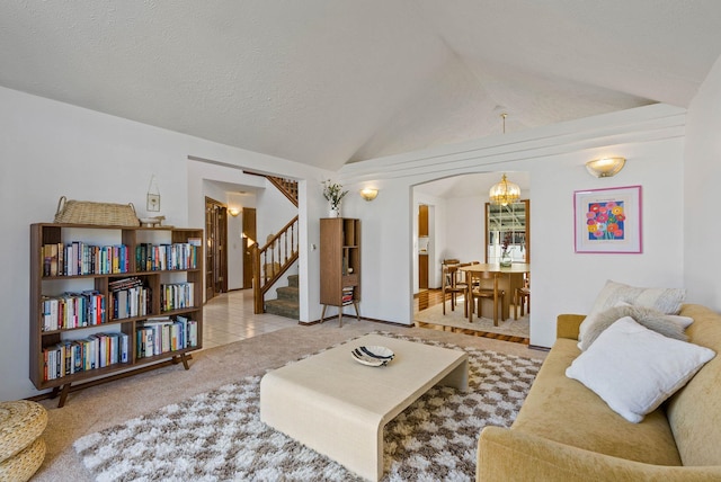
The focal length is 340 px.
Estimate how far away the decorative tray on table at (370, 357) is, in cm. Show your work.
Edges: (351, 354), (395, 356)
Physical size: about 32.0 cm
Apparent size = sqrt((395 - 351)^2 + (356 - 354)^2) = 44 px
Depth = focal length * physical size / apparent size = 340 * 32.0 / 44 = 247.3 cm
